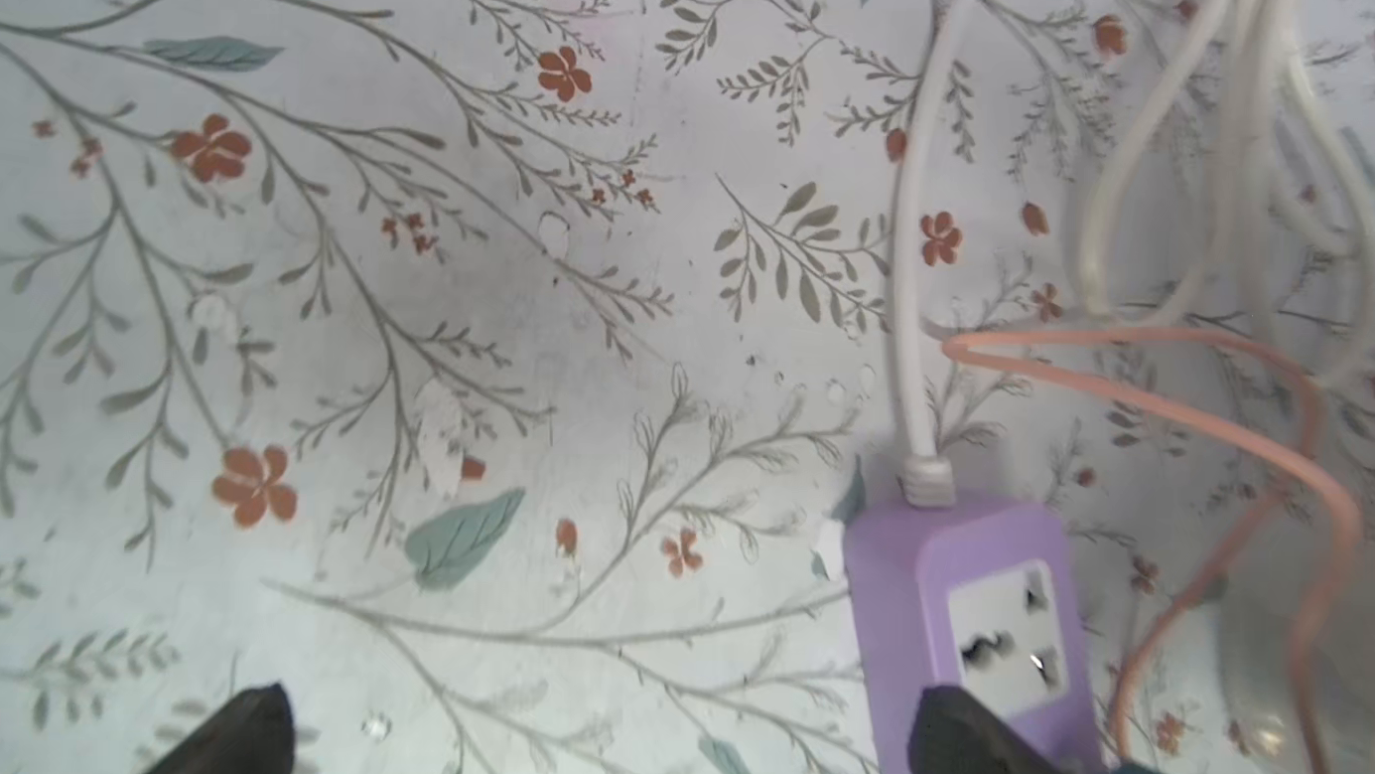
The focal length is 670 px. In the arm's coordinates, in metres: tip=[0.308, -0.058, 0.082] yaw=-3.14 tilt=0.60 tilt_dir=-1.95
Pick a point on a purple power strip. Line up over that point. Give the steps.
Purple power strip: pixel (978, 555)
Going straight down, the gripper lands at: (544, 581)
Offset right in the image ~ 0.107 m
Offset up in the image ~ 0.007 m
Image right, in the arm's axes = (cos(yaw), sin(yaw)) = (cos(-3.14), sin(-3.14)) = (-1.000, -0.002)
Image up, in the arm's axes = (-sin(yaw), cos(yaw)) = (0.002, -1.000)
Move = offset right * image right + offset up * image up = 0.107 * (-1.000, -0.002) + 0.007 * (0.002, -1.000) = (-0.107, -0.007) m
Target = tip + move = (0.308, -0.058) + (-0.107, -0.007) = (0.201, -0.065) m
Distance to move = sqrt((-0.107)**2 + (-0.007)**2) = 0.107 m
Lined up before the move (within 0.02 m)? 0.107 >= 0.02, so no
